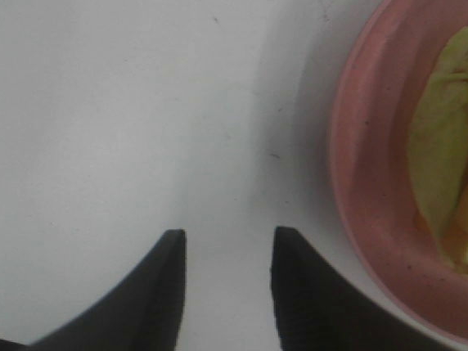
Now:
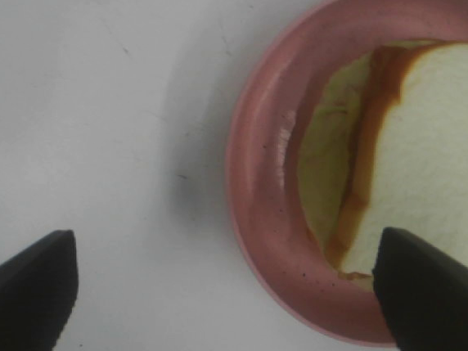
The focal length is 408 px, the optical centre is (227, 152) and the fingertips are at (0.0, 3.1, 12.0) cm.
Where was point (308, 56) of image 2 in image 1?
[419, 19]
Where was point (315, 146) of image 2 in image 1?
[429, 121]
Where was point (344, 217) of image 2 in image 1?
[465, 201]
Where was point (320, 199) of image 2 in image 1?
[435, 181]
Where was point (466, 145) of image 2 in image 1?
out of view
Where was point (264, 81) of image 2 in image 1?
[370, 47]
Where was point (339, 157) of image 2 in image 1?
[459, 134]
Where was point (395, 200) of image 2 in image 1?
out of view
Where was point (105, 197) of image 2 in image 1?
[197, 178]
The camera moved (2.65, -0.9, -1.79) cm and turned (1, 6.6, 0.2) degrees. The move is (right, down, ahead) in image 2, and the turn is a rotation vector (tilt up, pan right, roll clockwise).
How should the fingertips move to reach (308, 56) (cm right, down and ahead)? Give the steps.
Match in image 1: (419, 19)
Lens distortion: small
Without the rotation = (419, 19) rotated by (-1, -6.6, -0.2) degrees = (363, 32)
Parallax in x = 363 - 308 = 55 px
Pixels from centre = 363 - 227 = 136 px
Depth = (focal length · move right - pixels from centre · move ahead) / parallax = (408 · 2.65 - 136 · (-1.79)) / 55 = (1081.2 - (-243.44)) / 55 = 1324.64 / 55 = 24.1 cm
Right of the camera = (x - centre x) · depth / focal length = (308 - 227) · 24.1 / 408 = 4.8 cm
Down from the camera = (y - centre y) · depth / focal length = (56 - 152) · 24.1 / 408 = -5.7 cm
Offset = (right, down, depth) - fingertips = (4.8, -5.7, 24.1) - (0.0, 3.1, 12.0) = (4.8, -8.8, 12.1) cm
Would the fingertips close on that exact spot? no
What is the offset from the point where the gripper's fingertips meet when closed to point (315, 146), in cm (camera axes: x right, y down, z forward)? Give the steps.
Match in image 1: (429, 121)
Lens distortion: small
Without the rotation = (429, 121) rotated by (-1, -6.6, -0.2) degrees = (373, 129)
Parallax in x = 373 - 315 = 58 px
Pixels from centre = 373 - 227 = 146 px
Depth = (focal length · move right - pixels from centre · move ahead) / parallax = (408 · 2.65 - 146 · (-1.79)) / 58 = (1081.2 - (-261.34)) / 58 = 1342.54 / 58 = 23.1 cm
Right of the camera = (x - centre x) · depth / focal length = (315 - 227) · 23.1 / 408 = 5.0 cm
Down from the camera = (y - centre y) · depth / focal length = (146 - 152) · 23.1 / 408 = -0.3 cm
Offset = (right, down, depth) - fingertips = (5.0, -0.3, 23.1) - (0.0, 3.1, 12.0) = (5.0, -3.4, 11.1) cm
Would the fingertips close on that exact spot? no
